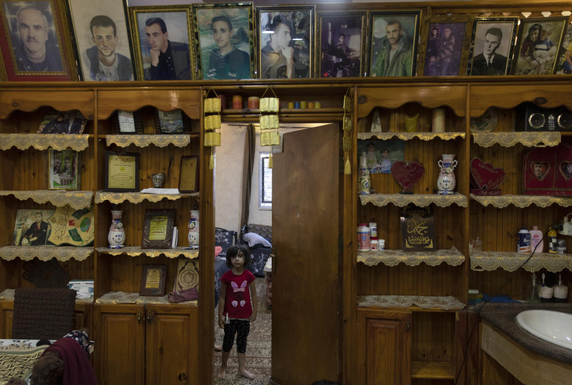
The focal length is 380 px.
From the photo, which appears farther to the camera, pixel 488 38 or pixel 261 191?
pixel 261 191

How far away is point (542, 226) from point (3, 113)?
13.5ft

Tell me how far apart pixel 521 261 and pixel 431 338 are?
2.83 ft

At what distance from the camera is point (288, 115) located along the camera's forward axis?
2.82m

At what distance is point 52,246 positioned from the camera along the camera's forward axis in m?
2.93

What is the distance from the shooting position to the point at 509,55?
2.64m

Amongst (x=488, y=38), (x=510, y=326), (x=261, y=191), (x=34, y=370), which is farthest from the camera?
(x=261, y=191)

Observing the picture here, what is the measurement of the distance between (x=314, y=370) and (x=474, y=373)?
1.12 metres

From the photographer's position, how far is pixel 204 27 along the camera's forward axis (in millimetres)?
2684

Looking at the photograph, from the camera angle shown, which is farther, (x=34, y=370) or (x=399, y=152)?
(x=399, y=152)

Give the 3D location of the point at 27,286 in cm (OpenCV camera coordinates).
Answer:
(-207, 75, 302)

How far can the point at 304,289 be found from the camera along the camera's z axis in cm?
300

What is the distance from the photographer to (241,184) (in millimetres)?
6852

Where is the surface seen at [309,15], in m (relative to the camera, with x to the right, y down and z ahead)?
(0.16, -1.24, 2.63)

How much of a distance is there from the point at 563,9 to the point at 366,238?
86.5 inches

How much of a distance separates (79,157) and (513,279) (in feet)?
11.4

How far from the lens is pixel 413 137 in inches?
106

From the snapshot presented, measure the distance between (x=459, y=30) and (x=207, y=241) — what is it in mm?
2313

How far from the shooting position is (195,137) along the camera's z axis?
2.94m

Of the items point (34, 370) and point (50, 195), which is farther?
point (50, 195)

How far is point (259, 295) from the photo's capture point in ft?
18.1

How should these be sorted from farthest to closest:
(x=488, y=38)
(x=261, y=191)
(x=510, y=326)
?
1. (x=261, y=191)
2. (x=488, y=38)
3. (x=510, y=326)

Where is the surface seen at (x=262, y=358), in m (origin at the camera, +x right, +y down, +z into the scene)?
(-0.23, 1.59, 3.61)
